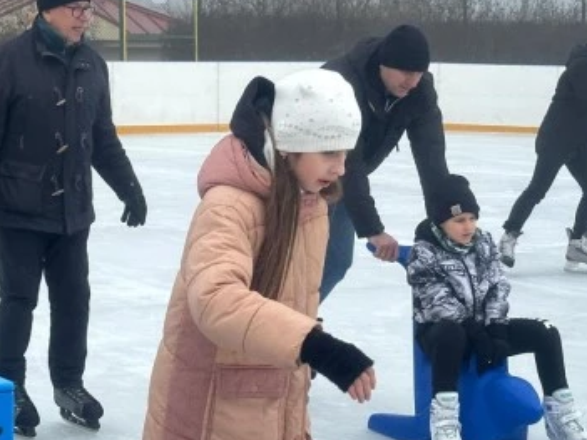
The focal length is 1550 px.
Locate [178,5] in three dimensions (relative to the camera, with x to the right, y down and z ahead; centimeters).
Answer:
(-153, -284, 2042)

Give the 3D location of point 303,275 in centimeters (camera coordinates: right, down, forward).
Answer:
(2, 9, 259)

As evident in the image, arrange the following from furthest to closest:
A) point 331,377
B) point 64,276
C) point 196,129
point 196,129
point 64,276
point 331,377

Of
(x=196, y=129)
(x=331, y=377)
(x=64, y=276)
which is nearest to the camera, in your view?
(x=331, y=377)

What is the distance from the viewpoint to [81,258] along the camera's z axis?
4641 mm

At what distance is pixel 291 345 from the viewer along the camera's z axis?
2.28 metres

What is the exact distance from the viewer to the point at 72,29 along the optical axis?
4.52 metres

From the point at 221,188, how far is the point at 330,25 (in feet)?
64.6

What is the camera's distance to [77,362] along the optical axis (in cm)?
468

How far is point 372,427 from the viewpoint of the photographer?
488 cm

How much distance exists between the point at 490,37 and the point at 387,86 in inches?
711

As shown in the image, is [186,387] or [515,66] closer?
[186,387]

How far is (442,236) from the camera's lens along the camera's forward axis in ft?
15.4

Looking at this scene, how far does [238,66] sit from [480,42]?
4.37 m

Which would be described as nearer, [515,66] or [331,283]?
[331,283]

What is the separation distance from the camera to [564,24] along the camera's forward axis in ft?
75.2

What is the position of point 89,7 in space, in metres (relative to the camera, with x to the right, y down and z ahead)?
(-0.60, -0.63, 4.55)

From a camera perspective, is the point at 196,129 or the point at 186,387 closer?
the point at 186,387

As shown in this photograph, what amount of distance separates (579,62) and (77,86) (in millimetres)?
4567

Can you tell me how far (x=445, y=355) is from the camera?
14.8ft

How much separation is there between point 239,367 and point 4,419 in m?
0.73

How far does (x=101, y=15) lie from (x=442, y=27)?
17.9 feet

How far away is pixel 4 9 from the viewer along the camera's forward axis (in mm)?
19072
